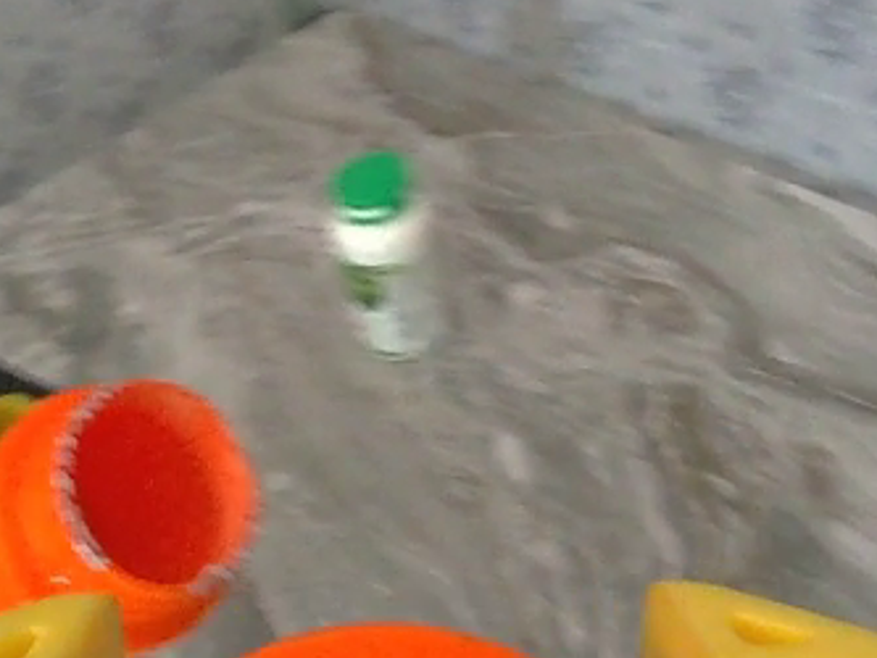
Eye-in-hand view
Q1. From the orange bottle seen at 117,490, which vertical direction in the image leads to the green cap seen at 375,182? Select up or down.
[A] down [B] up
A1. [B] up

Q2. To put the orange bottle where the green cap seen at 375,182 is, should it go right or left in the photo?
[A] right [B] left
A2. [A] right

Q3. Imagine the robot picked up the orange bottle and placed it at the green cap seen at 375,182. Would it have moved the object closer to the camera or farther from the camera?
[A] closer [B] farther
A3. [B] farther

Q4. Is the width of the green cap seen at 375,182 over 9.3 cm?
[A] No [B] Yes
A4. [A] No

